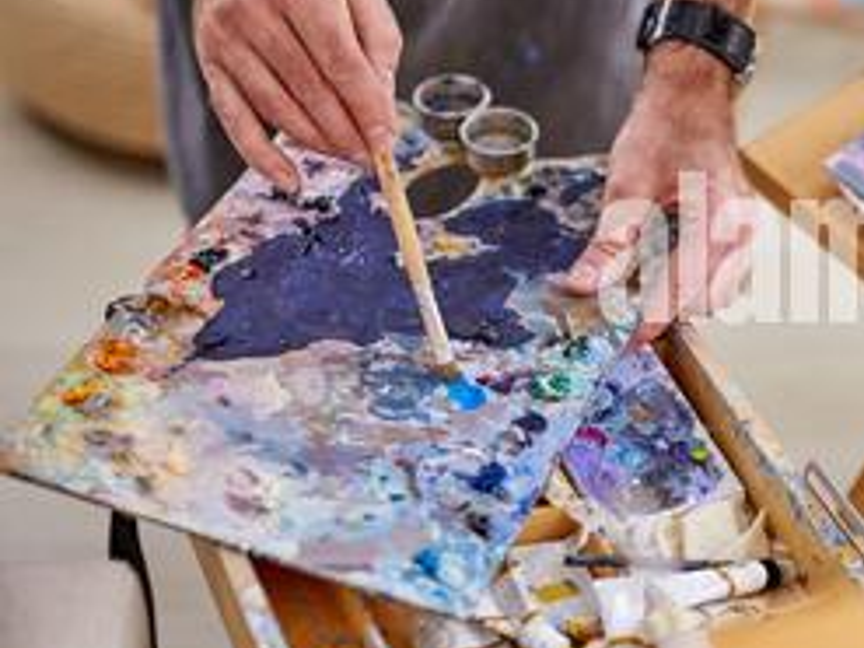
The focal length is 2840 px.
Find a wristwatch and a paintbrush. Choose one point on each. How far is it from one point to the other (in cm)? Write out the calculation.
Wristwatch: pixel (701, 33), depth ≈ 166.4 cm
Paintbrush: pixel (383, 155), depth ≈ 152.8 cm
Offset across the image ≈ 18.5 cm
Depth offset = 166.4 - 152.8 = 13.6 cm
Straight-line distance = √(offset across the image² + depth offset²) = √(18.5² + 13.6²) = 23.0 cm
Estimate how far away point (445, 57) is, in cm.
191.4
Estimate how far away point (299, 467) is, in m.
1.42
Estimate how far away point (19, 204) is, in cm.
248.0
